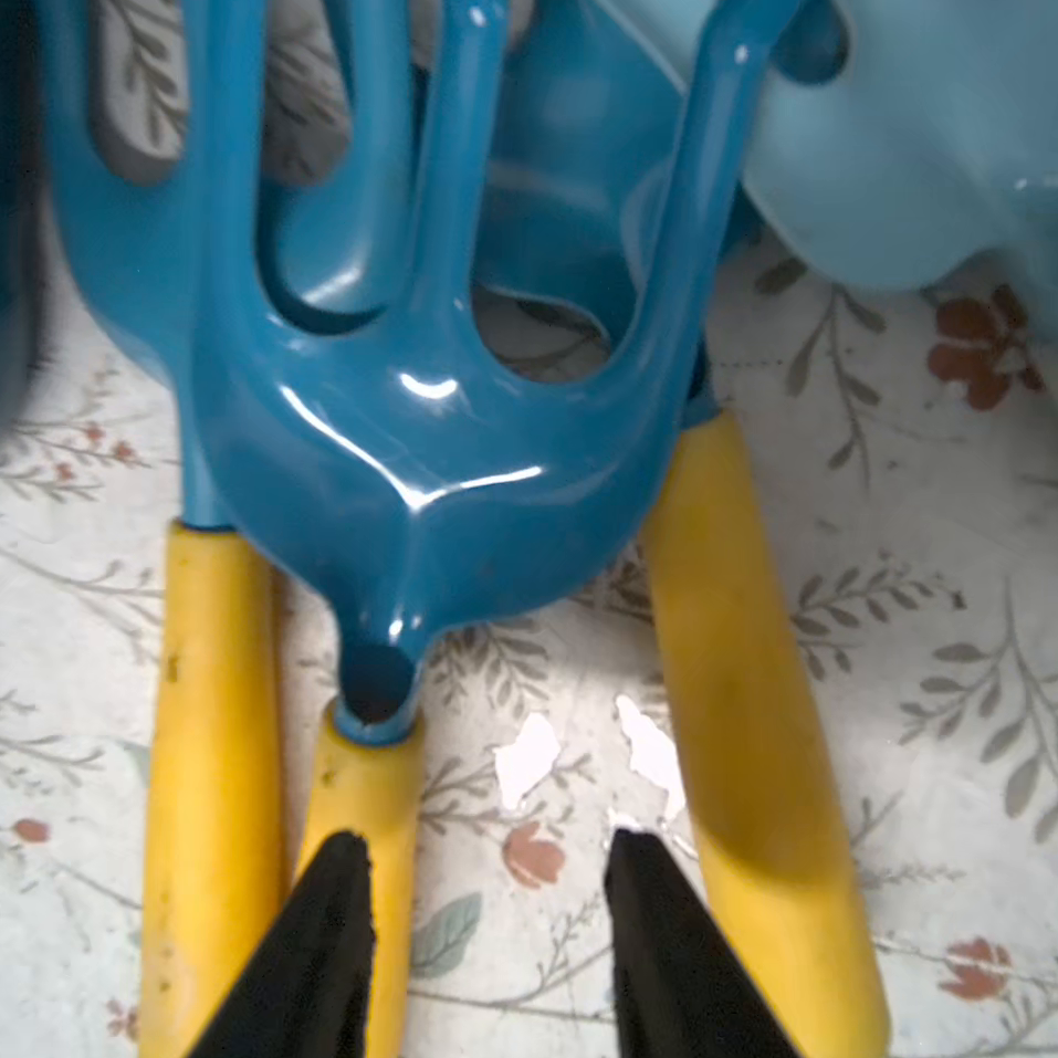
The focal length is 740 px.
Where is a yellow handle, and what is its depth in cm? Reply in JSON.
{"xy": [770, 831], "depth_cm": 11.2}
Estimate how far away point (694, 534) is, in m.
0.110
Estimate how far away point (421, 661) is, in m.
0.103
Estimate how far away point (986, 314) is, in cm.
11.9
